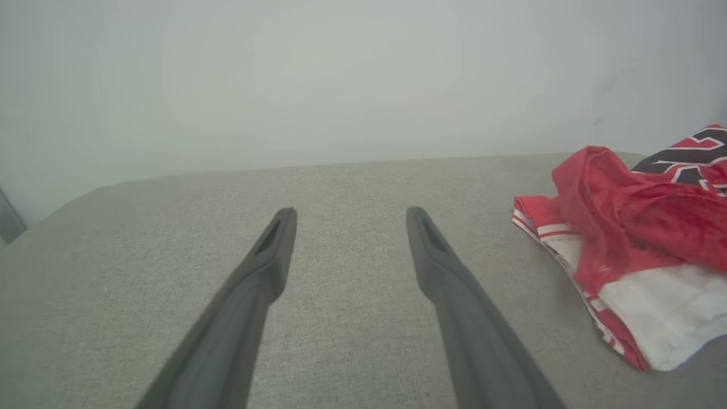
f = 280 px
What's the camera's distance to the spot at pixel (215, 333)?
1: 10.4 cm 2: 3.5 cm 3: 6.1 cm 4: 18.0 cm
3

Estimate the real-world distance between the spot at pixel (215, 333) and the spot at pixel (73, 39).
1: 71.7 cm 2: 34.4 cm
1

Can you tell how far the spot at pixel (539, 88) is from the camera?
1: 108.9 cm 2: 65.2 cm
2

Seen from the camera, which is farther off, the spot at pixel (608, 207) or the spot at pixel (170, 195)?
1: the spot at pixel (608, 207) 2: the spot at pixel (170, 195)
2

